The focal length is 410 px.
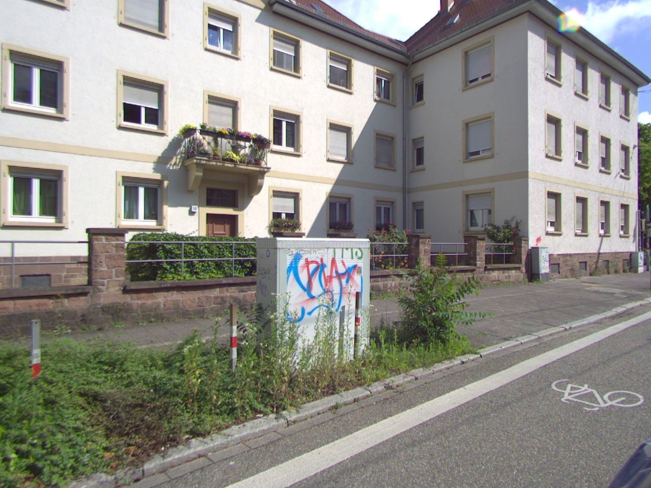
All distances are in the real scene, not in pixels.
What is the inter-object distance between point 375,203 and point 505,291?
25.9 ft

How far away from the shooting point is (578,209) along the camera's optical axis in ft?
59.0

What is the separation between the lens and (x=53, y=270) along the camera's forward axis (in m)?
11.5

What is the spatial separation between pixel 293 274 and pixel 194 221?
10.1m

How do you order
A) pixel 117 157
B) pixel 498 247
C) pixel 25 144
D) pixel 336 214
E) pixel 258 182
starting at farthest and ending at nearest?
1. pixel 336 214
2. pixel 498 247
3. pixel 258 182
4. pixel 117 157
5. pixel 25 144

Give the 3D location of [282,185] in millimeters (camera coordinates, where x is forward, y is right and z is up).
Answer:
(16028, -1655, 2180)

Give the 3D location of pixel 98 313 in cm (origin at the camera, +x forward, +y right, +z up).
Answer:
(678, -371, -110)

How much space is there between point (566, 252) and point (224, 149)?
14258mm

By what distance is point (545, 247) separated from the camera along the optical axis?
50.9 ft

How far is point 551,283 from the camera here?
14.8 metres

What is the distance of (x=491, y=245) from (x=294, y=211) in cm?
808

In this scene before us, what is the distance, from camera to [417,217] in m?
20.2

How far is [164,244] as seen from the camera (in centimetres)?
808

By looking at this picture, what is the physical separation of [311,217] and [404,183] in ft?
19.0

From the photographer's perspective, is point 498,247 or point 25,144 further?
point 498,247

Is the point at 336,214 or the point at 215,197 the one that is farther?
the point at 336,214

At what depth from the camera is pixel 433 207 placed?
19.1m

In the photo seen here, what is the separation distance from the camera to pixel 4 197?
427 inches

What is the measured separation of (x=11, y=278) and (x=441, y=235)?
15728mm

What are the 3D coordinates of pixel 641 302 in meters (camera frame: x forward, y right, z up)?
(11.12, 8.43, -1.50)

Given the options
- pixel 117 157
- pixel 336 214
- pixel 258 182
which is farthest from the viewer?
pixel 336 214

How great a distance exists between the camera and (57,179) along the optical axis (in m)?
11.7

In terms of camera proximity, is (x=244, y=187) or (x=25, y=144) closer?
(x=25, y=144)
